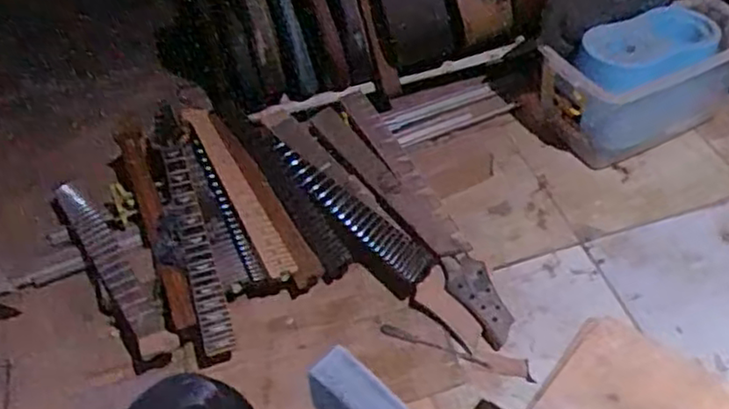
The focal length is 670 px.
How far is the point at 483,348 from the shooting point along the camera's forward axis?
1208 millimetres

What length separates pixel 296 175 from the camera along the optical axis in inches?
55.19

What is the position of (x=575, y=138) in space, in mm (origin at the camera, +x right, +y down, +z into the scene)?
(458, -144, 1458)

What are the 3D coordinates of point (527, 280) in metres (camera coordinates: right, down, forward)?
(0.318, 0.148, 1.312)

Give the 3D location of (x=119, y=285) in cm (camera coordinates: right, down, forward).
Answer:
(-45.4, 15.1, 125.1)

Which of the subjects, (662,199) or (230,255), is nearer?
(230,255)

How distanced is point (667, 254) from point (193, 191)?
95.1cm

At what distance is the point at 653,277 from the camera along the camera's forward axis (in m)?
1.297

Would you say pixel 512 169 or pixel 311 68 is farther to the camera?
pixel 311 68

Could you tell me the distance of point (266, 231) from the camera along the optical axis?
131.4 cm

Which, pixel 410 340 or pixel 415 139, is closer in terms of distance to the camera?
pixel 410 340

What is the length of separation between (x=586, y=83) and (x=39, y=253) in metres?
1.176

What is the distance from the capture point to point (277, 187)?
1.383 metres

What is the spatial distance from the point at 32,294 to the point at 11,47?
55.5 centimetres

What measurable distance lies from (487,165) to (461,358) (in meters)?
0.451

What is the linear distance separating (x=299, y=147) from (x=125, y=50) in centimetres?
58.2

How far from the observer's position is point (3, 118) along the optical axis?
145.5cm

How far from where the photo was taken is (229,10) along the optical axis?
60.08 inches

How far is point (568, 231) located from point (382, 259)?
1.322ft

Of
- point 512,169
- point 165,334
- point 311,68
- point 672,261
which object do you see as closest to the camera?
point 165,334

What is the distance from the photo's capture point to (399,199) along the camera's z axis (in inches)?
53.36

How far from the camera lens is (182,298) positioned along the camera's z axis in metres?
1.216

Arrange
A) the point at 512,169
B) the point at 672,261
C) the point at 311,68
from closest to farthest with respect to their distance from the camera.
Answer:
the point at 672,261, the point at 512,169, the point at 311,68
